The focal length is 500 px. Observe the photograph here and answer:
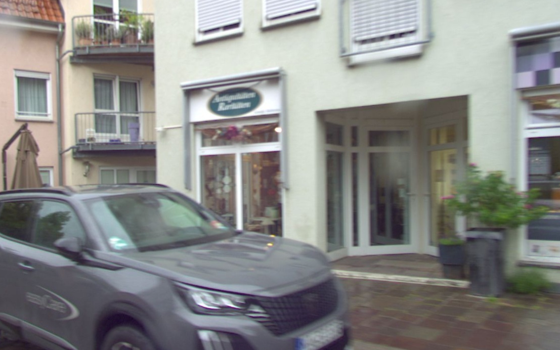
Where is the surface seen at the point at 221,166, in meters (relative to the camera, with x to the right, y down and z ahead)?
(-1.04, -0.14, 8.74)

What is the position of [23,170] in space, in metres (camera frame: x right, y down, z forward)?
(-6.45, -0.12, 11.98)

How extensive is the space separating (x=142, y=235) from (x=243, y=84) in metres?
3.85

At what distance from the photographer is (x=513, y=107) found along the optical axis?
6.52 metres

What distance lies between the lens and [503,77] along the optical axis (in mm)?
6561

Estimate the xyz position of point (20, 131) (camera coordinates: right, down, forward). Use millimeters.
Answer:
(-6710, -1108, 12355)

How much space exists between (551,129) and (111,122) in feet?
40.7

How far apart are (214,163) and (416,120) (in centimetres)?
395

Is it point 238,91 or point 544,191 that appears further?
point 238,91

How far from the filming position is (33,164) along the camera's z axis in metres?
12.1

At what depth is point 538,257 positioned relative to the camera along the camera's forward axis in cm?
645

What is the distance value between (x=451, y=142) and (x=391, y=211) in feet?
4.73

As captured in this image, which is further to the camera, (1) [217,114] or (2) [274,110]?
(1) [217,114]

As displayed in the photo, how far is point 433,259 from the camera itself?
29.2 ft

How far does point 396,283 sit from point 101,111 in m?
10.2

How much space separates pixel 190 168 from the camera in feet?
28.3

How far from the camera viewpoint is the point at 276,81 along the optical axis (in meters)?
7.91

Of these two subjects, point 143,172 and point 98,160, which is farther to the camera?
point 143,172

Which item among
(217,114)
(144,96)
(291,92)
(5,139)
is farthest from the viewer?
(144,96)

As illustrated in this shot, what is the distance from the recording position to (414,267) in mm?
7879

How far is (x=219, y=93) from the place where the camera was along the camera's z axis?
8.33 meters

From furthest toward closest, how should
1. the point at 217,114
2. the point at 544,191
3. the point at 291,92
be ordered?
1. the point at 217,114
2. the point at 291,92
3. the point at 544,191

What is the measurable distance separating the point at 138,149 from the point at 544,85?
1062 cm
